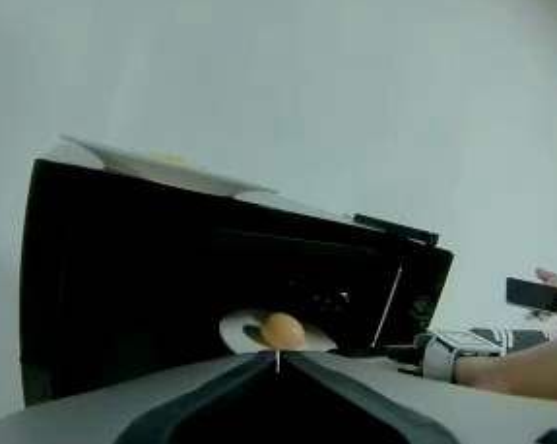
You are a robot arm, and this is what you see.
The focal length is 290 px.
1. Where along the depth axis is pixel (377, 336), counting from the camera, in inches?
14.6 in
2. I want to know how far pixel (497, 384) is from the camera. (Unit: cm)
20.7 cm
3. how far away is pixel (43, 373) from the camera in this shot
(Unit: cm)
13.5 cm
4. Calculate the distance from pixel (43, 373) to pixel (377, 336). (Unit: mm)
365 mm
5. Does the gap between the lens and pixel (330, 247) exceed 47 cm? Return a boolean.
false
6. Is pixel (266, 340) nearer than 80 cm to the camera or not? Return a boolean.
true
